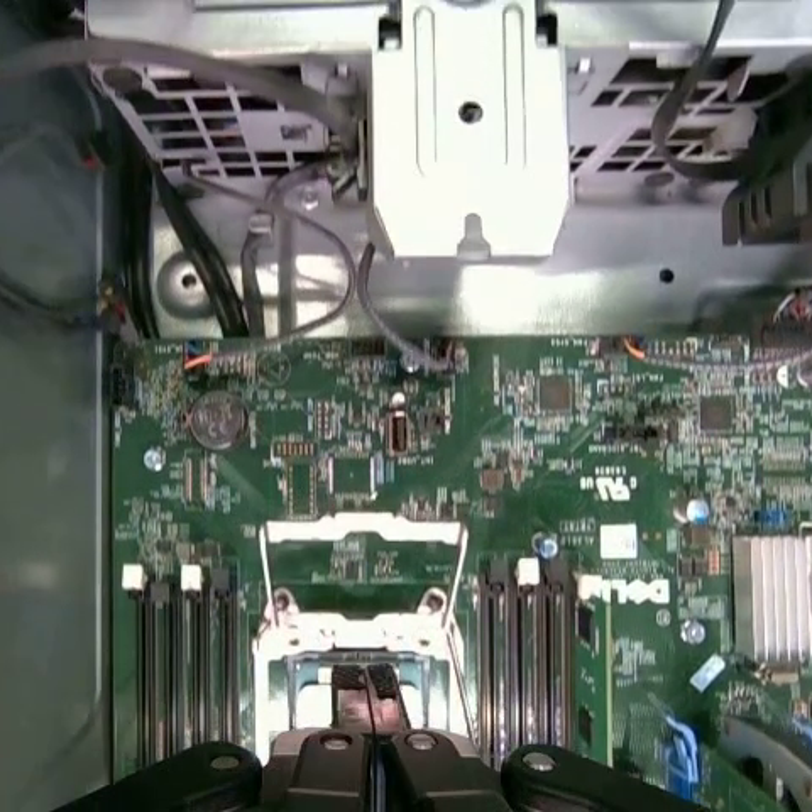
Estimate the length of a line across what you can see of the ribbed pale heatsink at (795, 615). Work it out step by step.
Real size ~ 4.3 cm
Edge pixels: (795, 537), (795, 660)
Size in pixels = 660 - 537 = 123 px
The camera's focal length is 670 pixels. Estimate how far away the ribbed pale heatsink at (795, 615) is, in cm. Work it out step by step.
Distance = focal length * real size / size in pixels = 670 * 4.3 / 123 = 23.4 cm
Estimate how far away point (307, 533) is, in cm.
24.4
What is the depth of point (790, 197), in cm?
17.0
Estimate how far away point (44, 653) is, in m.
0.198
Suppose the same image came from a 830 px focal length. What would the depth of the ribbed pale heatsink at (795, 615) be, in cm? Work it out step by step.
Distance = focal length * real size / size in pixels = 830 * 4.3 / 123 = 29.0 cm
